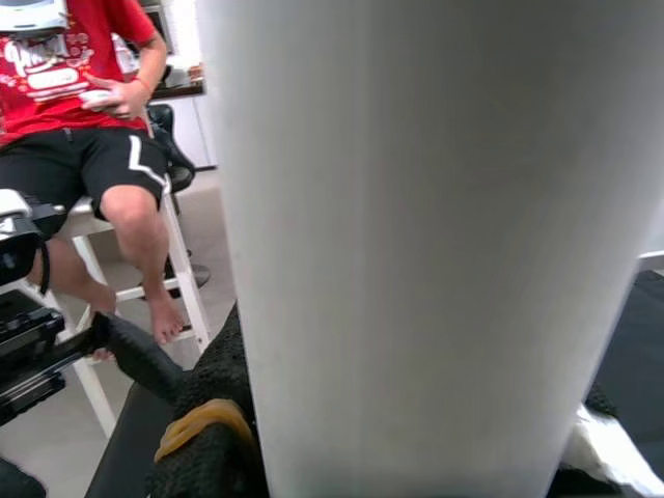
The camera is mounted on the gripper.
Operator: please estimate depth for the point at x=601, y=435
Robot: 0.06 m from the camera.
Operator: Please tell me the depth of the red shirt seen at x=64, y=113 as seen from the camera.
Robot: Somewhere near 1.02 m.
Operator: What's the camera depth reading for the point at x=131, y=86?
Robot: Approximately 1.04 m.
Operator: Which object has the greater depth, the point at x=80, y=97 or the point at x=32, y=343?
Robot: That's the point at x=80, y=97.
Operator: The point at x=585, y=459: less than 0.1 m from camera? Write 1 for yes and 0 for no.
Robot: 1
Operator: The point at x=392, y=77 is it farther from camera than the point at x=35, y=93? Write 1 for yes and 0 for no.
Robot: 0
